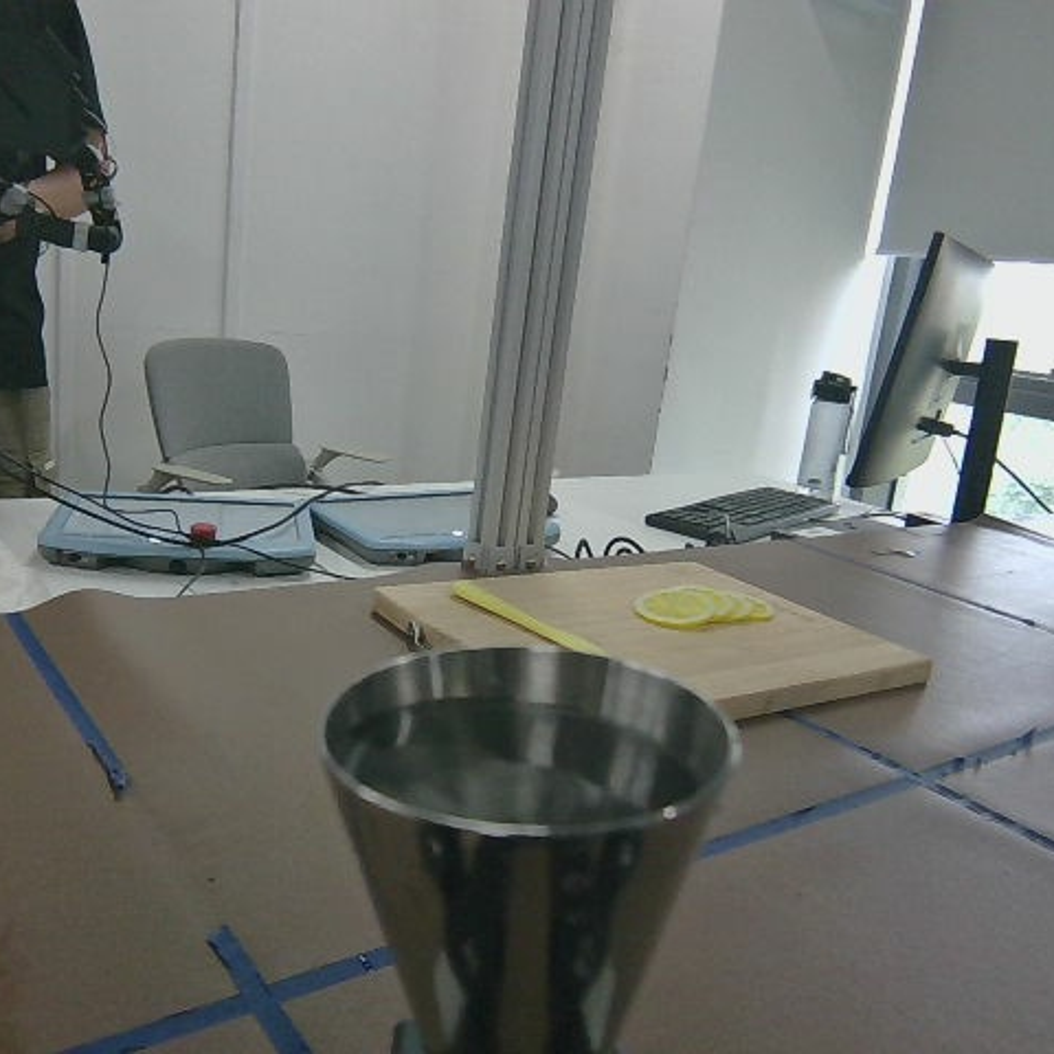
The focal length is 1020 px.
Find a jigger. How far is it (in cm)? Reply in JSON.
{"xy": [512, 901], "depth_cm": 18.0}
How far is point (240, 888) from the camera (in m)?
0.416
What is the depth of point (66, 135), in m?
1.210
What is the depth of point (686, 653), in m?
0.686
